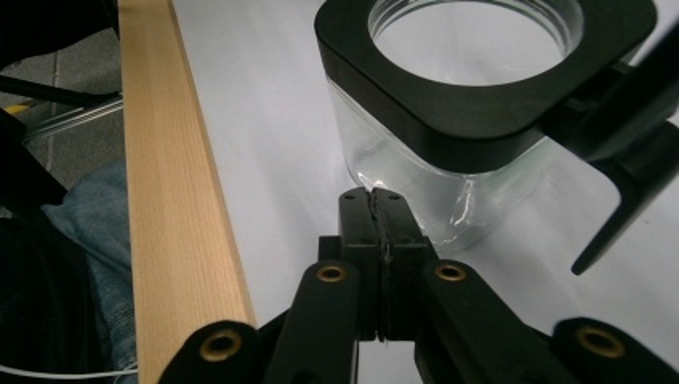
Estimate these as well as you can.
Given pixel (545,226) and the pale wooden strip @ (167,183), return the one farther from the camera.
the pale wooden strip @ (167,183)
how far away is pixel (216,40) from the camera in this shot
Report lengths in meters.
~0.249 m
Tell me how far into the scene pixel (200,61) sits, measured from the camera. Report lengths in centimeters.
~24.1 cm
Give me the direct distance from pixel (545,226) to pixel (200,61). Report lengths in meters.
~0.232 m
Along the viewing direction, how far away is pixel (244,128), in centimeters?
~20.6 cm
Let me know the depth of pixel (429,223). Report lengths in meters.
~0.161 m
